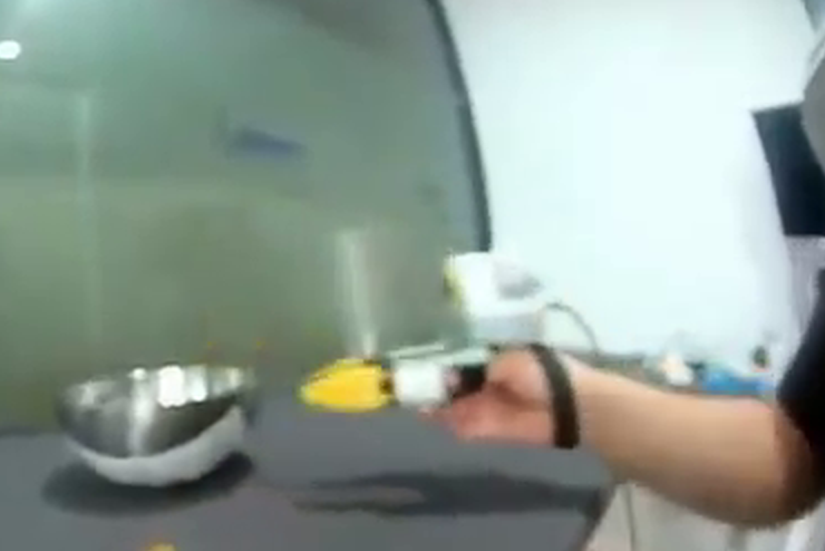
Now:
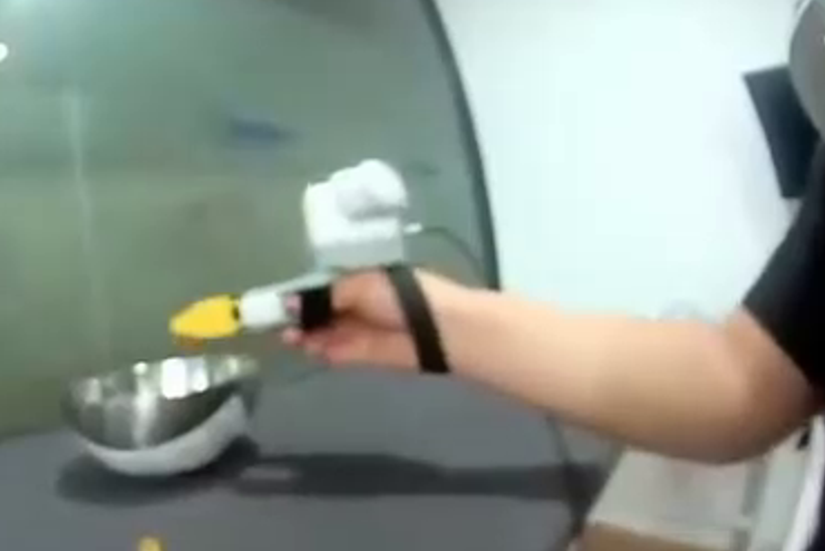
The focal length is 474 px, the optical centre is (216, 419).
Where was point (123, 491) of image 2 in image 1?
[115, 499]
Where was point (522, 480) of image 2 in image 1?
[524, 506]
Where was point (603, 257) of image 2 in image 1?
[601, 288]
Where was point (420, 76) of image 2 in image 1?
[429, 99]
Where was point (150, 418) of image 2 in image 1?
[146, 426]
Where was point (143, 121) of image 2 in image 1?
[153, 125]
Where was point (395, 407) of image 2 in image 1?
[393, 427]
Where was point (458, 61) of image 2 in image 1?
[468, 85]
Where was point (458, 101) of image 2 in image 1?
[465, 125]
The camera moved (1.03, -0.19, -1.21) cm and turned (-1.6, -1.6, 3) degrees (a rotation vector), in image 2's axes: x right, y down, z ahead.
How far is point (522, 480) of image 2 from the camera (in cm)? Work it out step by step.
In image 1: (524, 506)
Lens distortion: too large to triangulate
Estimated depth ≈ 31.3 cm
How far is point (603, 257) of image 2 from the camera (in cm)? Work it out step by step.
In image 1: (601, 288)
Lens distortion: too large to triangulate
Estimated depth ≈ 105.0 cm
